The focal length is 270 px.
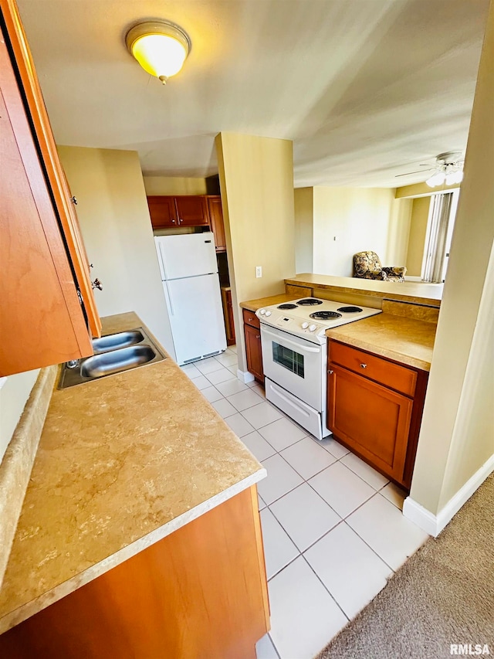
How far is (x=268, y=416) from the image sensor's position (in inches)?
92.5

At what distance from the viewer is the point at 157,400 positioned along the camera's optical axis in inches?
44.3

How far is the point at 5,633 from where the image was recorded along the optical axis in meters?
0.49

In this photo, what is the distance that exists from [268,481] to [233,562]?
3.34 ft

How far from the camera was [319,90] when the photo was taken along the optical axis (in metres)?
1.68

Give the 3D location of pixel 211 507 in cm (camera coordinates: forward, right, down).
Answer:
(67, -9, 44)

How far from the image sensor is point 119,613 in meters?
0.63

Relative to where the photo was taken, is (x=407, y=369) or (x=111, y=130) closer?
(x=407, y=369)

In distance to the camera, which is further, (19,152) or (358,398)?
(358,398)

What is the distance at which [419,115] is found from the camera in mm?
2229

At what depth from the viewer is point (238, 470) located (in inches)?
29.3

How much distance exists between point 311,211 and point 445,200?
3294 millimetres

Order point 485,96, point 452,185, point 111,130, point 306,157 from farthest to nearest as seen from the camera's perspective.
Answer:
point 452,185 > point 306,157 > point 111,130 > point 485,96

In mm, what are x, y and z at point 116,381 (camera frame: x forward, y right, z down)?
(1312, -635, 251)

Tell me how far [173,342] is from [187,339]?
0.21 m

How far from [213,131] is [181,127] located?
27 centimetres

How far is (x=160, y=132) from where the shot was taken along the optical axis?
6.91ft

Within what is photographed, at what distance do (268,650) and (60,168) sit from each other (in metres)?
1.75

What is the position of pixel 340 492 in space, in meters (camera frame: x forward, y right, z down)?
(1.61, 0.56, 0.97)

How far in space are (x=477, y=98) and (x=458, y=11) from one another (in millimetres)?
663

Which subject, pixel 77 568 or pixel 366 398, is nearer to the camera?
pixel 77 568

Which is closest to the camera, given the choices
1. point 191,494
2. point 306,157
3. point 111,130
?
point 191,494

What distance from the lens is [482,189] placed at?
0.88m
